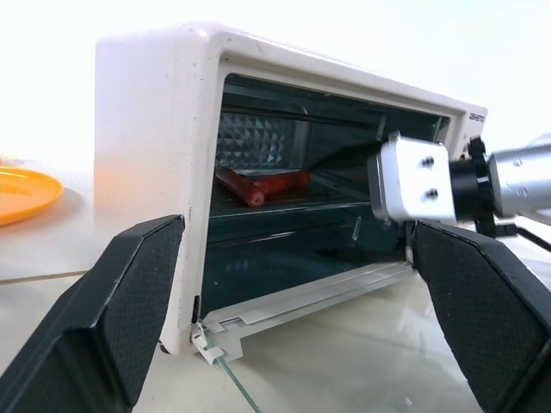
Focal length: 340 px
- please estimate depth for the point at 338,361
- 10.1 in
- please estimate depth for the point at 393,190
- 7.9 in
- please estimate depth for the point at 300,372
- 9.5 in
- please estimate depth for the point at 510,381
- 2.5 in
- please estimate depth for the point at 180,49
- 6.4 in
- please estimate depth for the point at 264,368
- 9.5 in
